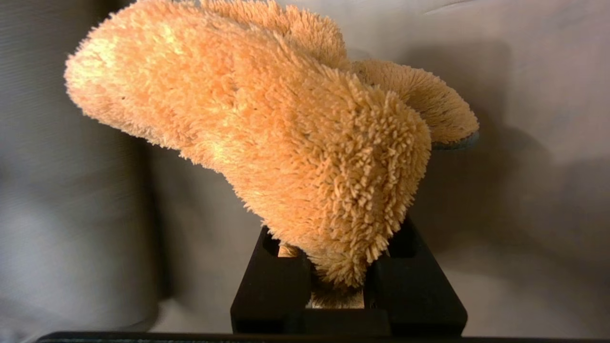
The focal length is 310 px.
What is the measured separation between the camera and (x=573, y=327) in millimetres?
165

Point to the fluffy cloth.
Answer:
(286,119)

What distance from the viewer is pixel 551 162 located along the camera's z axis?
5.42 inches

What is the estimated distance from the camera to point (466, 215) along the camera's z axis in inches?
6.72

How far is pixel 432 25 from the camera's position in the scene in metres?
0.139

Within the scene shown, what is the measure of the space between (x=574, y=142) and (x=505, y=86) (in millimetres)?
37

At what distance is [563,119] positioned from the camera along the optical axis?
0.129 metres

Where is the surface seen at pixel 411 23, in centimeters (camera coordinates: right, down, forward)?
(4.9, -7.0, 14.3)

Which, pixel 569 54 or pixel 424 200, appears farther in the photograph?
pixel 424 200

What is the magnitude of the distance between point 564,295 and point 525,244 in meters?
0.034

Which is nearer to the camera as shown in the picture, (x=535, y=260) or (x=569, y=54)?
(x=569, y=54)

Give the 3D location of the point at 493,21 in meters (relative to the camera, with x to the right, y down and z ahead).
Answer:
(0.078, -0.063, 0.126)

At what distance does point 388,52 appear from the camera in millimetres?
156

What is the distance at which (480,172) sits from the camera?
15.7 cm

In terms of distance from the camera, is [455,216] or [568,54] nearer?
[568,54]

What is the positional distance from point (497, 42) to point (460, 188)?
7.4 centimetres

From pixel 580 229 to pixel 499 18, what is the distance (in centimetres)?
10.5

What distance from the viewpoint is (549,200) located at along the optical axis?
5.70 inches
